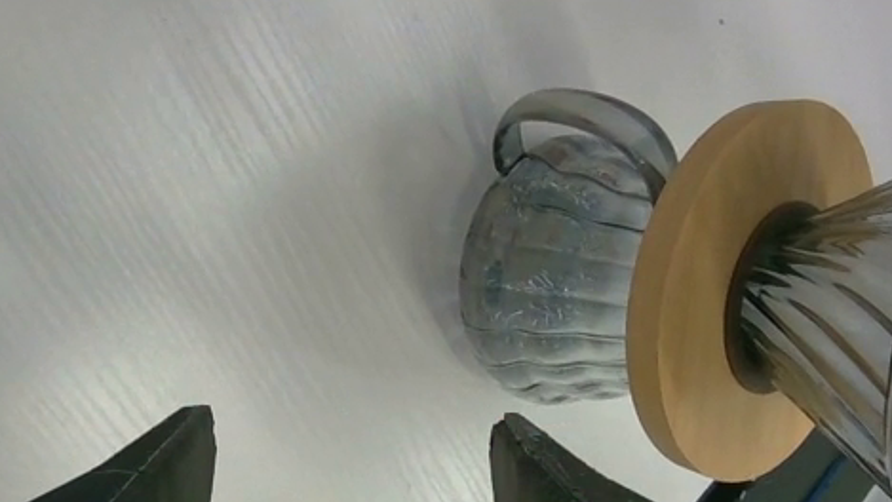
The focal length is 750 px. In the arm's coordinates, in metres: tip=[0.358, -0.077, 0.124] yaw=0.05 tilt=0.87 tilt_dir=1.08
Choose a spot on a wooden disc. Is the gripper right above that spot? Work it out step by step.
Wooden disc: at (773, 154)
Going straight down, the gripper lands at: (181, 352)
Gap right in the image ~ 0.145 m
Gap up in the image ~ 0.059 m
Image right, in the arm's axes = (cos(yaw), sin(yaw)) = (cos(0.05), sin(0.05)) = (0.999, 0.050)
Image up, in the arm's axes = (-sin(yaw), cos(yaw)) = (-0.050, 0.999)
Move = gap right * image right + gap up * image up = 0.145 * (0.999, 0.050) + 0.059 * (-0.050, 0.999) = (0.142, 0.066) m
New position = tip + move = (0.358, -0.077) + (0.142, 0.066) = (0.500, -0.011) m
Length of the move = sqrt(0.142**2 + 0.066**2) = 0.157 m
Lined up (within 0.02 m)? 0.157 >= 0.02, so no
